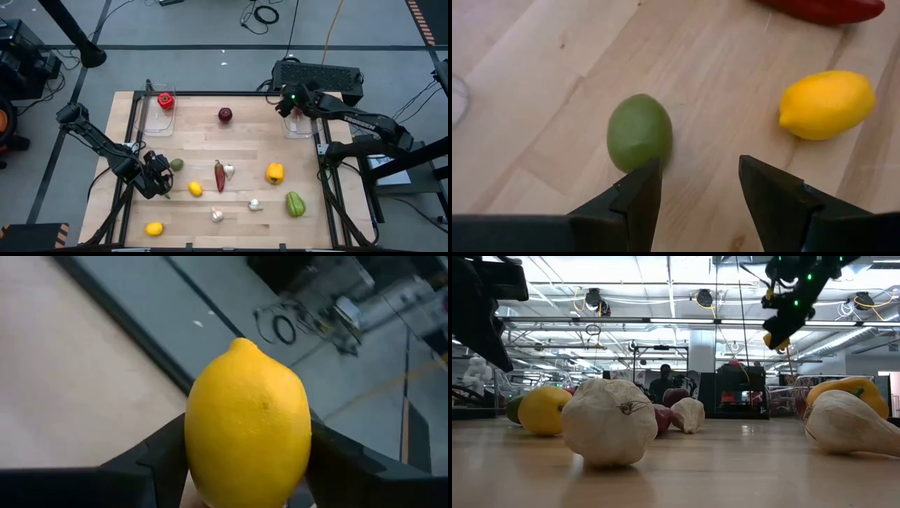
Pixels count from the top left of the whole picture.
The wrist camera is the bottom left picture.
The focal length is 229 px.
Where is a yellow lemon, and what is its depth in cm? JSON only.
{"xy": [249, 424], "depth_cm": 7.1}
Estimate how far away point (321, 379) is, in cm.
207.4
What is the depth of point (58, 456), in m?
0.234
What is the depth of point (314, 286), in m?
2.525
